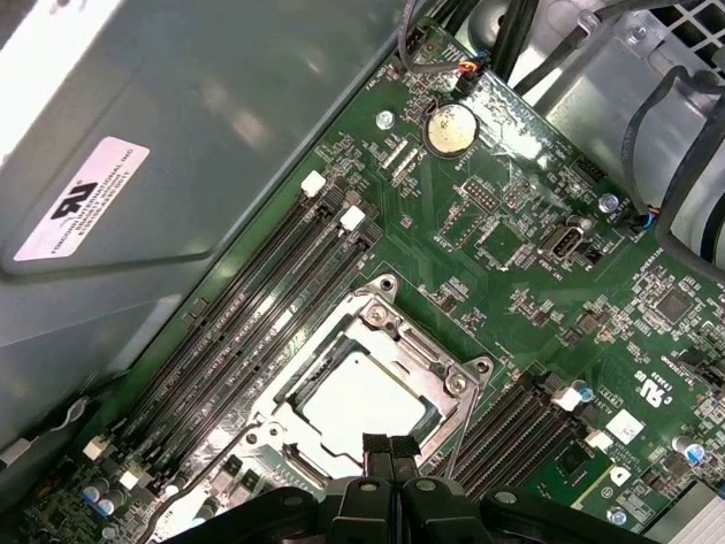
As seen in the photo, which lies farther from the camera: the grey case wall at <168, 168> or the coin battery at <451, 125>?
That's the coin battery.
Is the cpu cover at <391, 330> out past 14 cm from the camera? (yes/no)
Yes
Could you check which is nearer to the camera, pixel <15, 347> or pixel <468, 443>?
The nearer one is pixel <15, 347>.
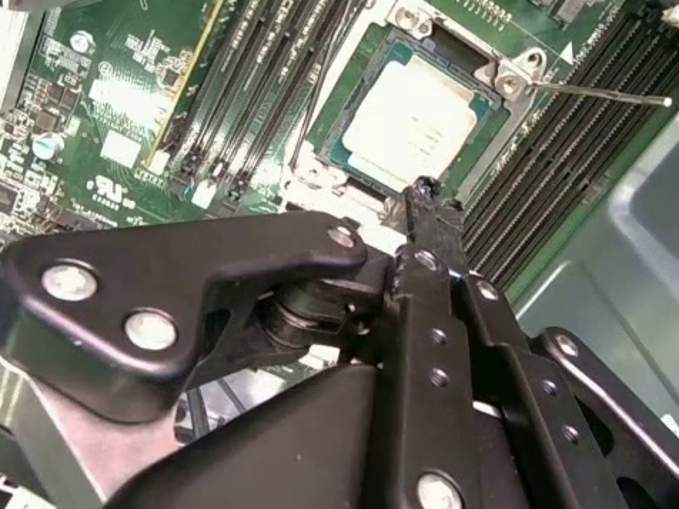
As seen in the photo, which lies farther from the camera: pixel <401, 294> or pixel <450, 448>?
That's pixel <401, 294>.
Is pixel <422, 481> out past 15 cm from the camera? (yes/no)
No
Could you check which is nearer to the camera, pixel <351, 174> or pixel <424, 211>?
The nearer one is pixel <424, 211>.
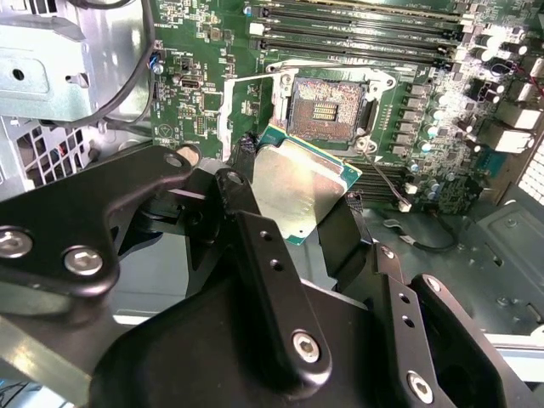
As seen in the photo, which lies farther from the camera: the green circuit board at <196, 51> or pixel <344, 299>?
That's the green circuit board at <196, 51>.
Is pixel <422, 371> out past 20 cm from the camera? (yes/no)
No
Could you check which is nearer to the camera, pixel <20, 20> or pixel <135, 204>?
The nearer one is pixel <135, 204>.
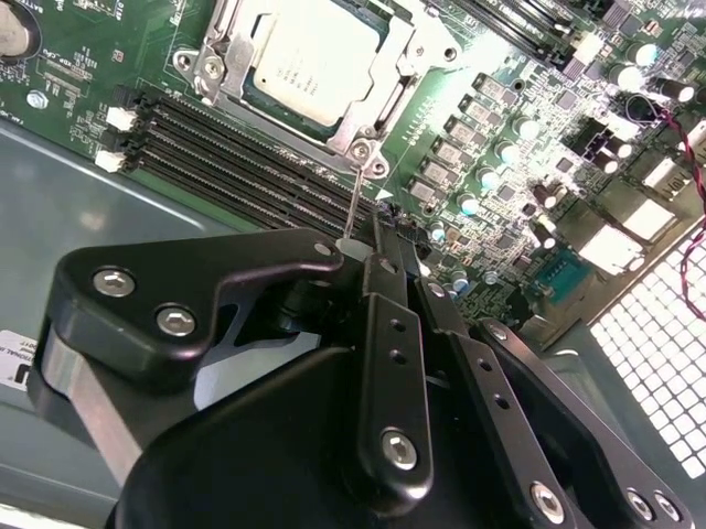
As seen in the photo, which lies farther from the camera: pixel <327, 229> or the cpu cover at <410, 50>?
That's pixel <327, 229>.
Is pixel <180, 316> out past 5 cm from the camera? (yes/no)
Yes
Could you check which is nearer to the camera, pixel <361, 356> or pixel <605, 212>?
The nearer one is pixel <361, 356>.
